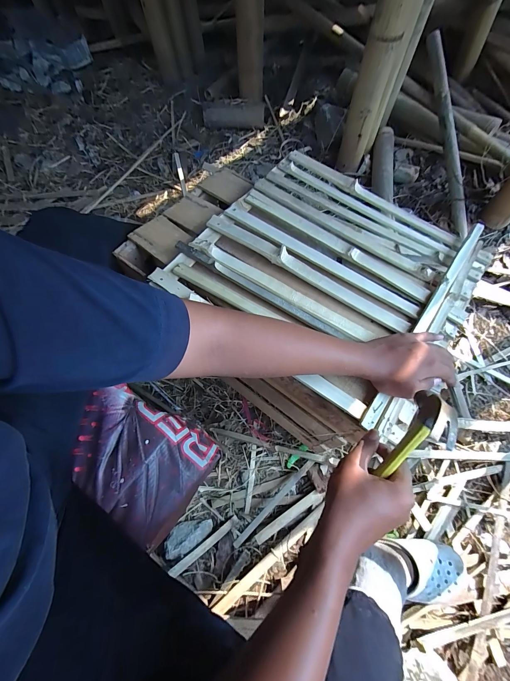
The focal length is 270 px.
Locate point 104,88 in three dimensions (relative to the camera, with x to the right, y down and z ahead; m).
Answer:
(-0.625, -1.047, 1.137)

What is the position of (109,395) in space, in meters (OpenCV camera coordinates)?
(-0.276, 0.104, 0.519)

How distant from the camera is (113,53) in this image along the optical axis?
3.808 ft

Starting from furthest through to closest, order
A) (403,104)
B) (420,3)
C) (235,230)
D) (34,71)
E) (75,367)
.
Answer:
(34,71) → (403,104) → (420,3) → (235,230) → (75,367)

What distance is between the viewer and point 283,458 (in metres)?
0.729

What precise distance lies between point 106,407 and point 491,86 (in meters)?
1.854

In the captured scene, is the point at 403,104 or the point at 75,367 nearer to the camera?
the point at 75,367

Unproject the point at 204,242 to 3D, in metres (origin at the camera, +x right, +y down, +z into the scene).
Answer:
(-0.095, -0.184, 0.514)

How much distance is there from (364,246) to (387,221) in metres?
0.102

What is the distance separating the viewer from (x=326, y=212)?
23.22 inches

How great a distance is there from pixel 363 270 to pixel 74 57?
5.062 feet

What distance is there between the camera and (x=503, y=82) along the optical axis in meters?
1.128

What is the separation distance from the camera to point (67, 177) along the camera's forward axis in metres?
1.005

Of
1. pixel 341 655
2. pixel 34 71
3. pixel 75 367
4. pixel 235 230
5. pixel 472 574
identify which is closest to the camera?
pixel 75 367

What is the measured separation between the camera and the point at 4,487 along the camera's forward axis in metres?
0.207

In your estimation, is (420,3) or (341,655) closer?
(341,655)

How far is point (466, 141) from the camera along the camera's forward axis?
982 mm

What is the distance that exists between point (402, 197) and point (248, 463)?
106.7cm

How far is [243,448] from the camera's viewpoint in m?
0.736

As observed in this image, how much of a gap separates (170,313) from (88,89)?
1484mm

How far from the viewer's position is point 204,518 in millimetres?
690

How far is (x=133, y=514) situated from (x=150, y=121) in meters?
1.390

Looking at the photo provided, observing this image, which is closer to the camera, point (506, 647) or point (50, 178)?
point (506, 647)
